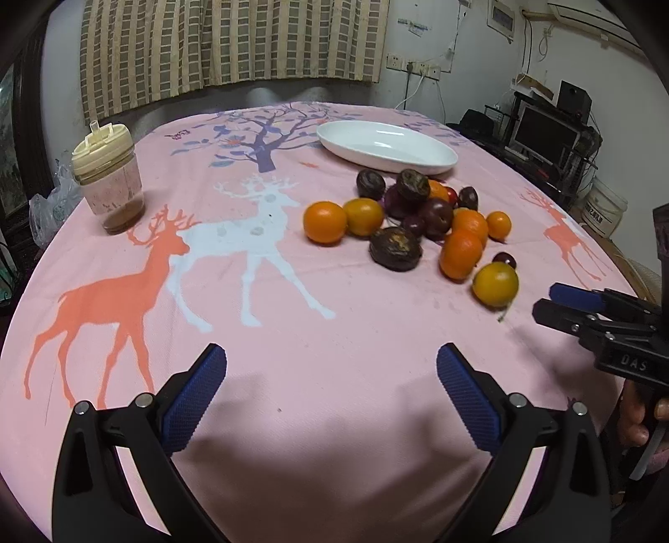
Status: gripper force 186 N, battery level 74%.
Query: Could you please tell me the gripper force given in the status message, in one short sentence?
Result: The gripper force is 186 N.
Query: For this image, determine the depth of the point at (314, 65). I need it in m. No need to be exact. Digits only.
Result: 0.88
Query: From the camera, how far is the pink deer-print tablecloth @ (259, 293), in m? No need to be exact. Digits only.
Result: 0.19
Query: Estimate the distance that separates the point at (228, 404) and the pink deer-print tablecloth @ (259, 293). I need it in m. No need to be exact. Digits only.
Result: 0.09
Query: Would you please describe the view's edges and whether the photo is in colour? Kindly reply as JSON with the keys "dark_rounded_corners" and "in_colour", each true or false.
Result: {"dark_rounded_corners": true, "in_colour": true}
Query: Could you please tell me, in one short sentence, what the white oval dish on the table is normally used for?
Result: It is normally used for holding or serving food.
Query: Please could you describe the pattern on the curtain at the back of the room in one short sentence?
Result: The curtain has a repeating pattern of small rectangles arranged in rows.
